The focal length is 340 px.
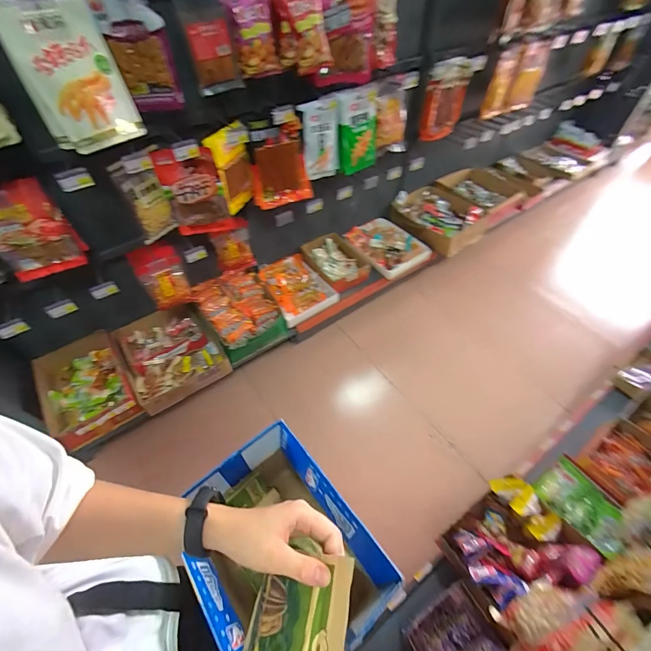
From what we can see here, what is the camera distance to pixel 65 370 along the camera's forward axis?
1.26 m

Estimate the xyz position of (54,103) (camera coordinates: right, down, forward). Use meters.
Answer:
(-0.585, -0.478, 0.729)

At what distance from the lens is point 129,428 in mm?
1239

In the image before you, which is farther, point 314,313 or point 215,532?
point 314,313

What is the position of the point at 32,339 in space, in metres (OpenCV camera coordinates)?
(-1.017, 0.049, 1.175)

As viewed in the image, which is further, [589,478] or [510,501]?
[589,478]

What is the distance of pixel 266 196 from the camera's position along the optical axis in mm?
1191

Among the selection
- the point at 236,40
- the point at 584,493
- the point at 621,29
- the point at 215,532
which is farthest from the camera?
the point at 621,29

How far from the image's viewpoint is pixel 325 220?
1769 mm

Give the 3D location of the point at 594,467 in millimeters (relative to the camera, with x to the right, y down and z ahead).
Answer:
(833, 438, 1046)

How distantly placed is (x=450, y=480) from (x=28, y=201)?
1.53 meters

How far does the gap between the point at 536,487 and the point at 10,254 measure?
5.315 feet

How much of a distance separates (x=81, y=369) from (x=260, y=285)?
2.433ft

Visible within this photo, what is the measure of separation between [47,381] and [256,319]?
789mm

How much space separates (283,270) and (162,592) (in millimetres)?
1279

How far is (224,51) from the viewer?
893 mm

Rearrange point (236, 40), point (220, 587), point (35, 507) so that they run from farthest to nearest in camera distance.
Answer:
point (236, 40) → point (220, 587) → point (35, 507)

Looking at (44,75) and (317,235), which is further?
(317,235)

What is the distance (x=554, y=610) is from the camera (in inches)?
25.47

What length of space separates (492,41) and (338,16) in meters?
0.80

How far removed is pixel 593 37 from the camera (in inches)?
62.69

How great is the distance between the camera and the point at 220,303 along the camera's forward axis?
1352 mm

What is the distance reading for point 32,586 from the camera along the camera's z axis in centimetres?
24.4
